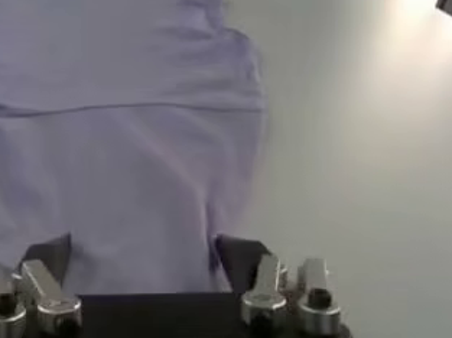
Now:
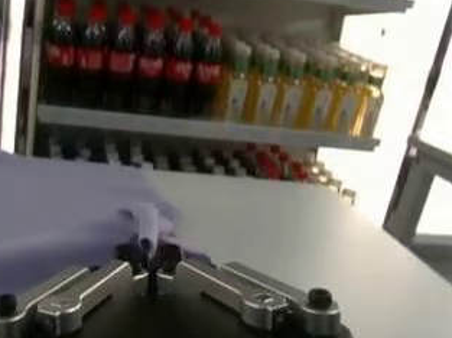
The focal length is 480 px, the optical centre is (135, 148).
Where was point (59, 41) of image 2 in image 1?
out of view
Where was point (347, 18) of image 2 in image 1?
out of view
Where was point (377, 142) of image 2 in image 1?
out of view
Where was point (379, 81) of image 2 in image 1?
out of view
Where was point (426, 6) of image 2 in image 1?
out of view
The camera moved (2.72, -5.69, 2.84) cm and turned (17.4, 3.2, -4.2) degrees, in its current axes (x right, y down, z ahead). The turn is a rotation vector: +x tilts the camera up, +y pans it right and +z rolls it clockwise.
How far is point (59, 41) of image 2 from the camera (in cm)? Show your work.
In image 1: out of view, so can't triangulate
Depth by eye: about 109.3 cm
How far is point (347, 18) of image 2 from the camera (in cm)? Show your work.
In image 1: out of view, so can't triangulate
Depth by eye: about 149.5 cm
